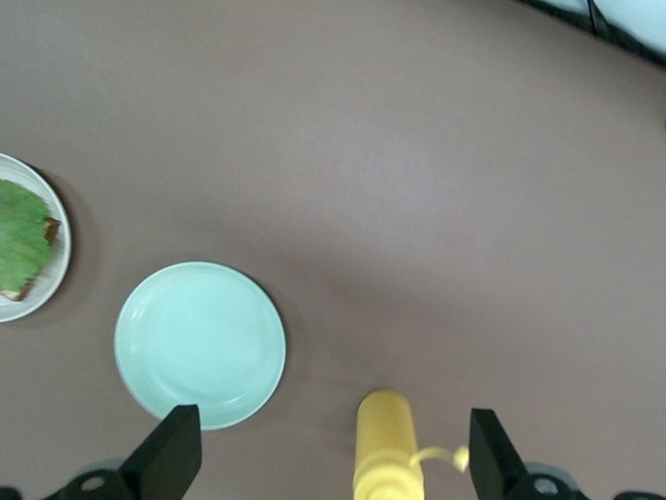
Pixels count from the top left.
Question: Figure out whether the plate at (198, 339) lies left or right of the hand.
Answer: left

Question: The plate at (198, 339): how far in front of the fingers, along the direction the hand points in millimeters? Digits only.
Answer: 378

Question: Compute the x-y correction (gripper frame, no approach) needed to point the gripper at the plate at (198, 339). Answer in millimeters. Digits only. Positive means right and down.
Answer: [-190, 88]

